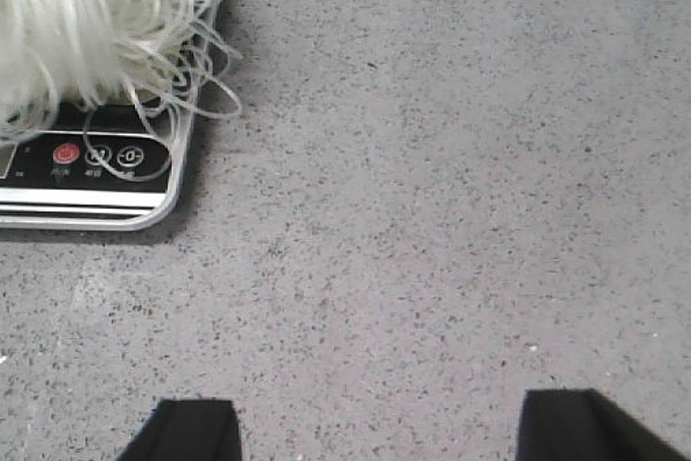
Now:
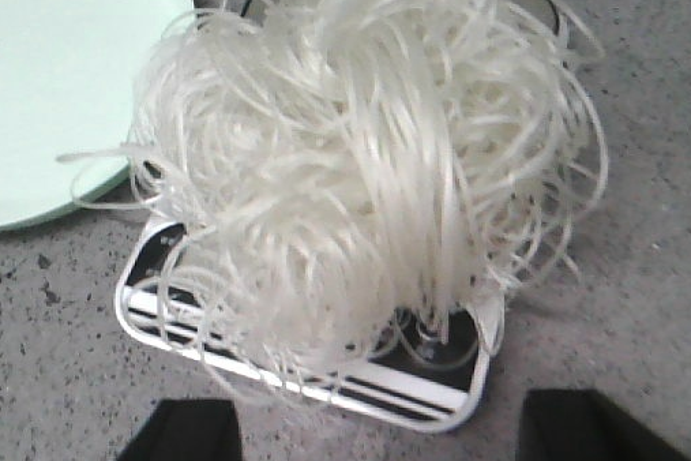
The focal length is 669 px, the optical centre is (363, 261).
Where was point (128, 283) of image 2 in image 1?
out of view
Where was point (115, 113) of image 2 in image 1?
out of view
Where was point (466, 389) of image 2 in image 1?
[164, 190]
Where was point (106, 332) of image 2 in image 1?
out of view
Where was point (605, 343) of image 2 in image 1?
[286, 159]
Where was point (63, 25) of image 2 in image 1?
out of view
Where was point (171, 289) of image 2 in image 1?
out of view
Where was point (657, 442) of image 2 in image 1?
on the gripper
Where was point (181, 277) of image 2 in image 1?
out of view
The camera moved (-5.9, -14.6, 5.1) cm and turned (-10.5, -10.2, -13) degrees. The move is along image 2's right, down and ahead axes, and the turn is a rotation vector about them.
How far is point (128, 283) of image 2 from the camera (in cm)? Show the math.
Same point in image 1: out of view, so can't triangulate
Depth by eye ~ 26.7 cm
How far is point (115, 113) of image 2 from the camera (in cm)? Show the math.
Same point in image 1: out of view, so can't triangulate
Depth by eye ~ 31.5 cm
